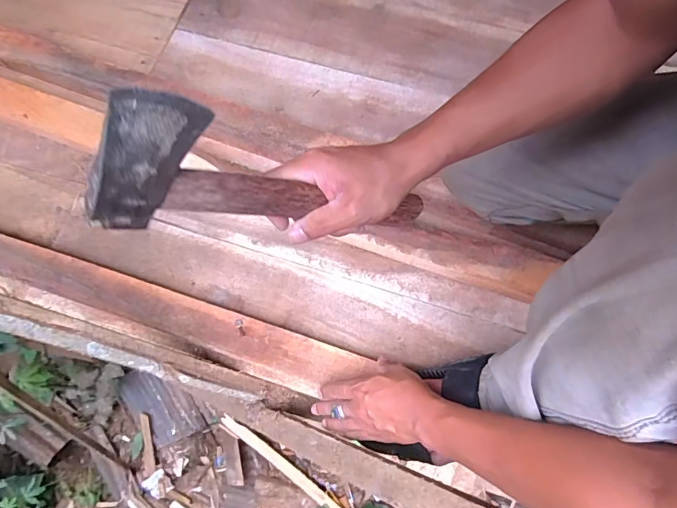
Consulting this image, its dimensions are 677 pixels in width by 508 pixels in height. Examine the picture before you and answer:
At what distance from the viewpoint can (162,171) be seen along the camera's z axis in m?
0.259

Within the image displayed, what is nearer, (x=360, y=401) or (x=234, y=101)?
(x=360, y=401)

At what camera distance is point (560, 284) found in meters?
0.245

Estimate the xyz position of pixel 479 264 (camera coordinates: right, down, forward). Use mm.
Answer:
(201, 15, 637)

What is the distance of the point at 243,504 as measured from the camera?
2465mm

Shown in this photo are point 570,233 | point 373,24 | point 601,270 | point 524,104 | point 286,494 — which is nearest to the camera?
point 601,270

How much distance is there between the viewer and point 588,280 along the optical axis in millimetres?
222

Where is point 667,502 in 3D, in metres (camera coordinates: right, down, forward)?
(0.182, 0.138, 0.248)

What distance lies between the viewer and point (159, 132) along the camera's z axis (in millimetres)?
239

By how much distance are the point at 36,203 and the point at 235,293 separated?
0.361m

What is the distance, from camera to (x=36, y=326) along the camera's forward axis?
45.6 centimetres

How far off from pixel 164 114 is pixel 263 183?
95 millimetres

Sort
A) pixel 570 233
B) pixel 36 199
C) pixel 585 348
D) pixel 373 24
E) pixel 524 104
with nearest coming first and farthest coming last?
pixel 585 348
pixel 524 104
pixel 570 233
pixel 36 199
pixel 373 24

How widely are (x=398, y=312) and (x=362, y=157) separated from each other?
348 mm

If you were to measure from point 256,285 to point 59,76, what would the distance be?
0.503 metres

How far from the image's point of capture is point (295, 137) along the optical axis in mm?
699

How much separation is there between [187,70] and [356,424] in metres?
0.653

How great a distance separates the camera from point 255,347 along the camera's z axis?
598 millimetres

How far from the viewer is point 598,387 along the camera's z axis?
0.252 metres

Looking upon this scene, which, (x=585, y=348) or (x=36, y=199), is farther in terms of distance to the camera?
(x=36, y=199)

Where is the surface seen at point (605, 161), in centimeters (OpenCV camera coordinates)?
(27.6, -9.6, 46.2)

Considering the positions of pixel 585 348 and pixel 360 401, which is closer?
pixel 585 348

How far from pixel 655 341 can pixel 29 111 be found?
0.863 m
